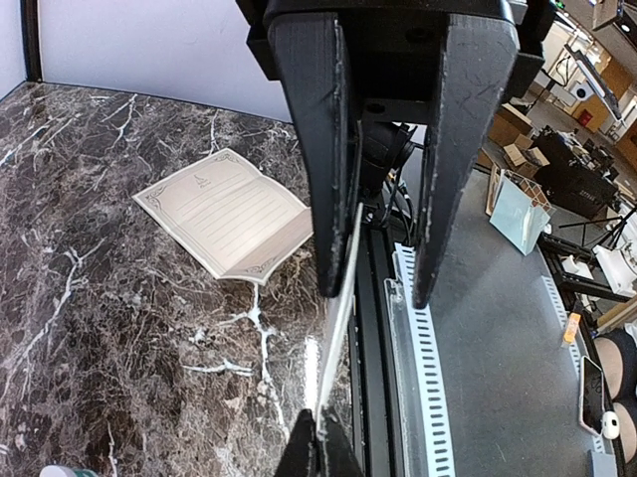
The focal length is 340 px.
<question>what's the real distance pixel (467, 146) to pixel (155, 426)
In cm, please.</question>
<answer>About 32.6 cm</answer>
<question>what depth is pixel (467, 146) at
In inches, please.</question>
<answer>About 3.0 in</answer>
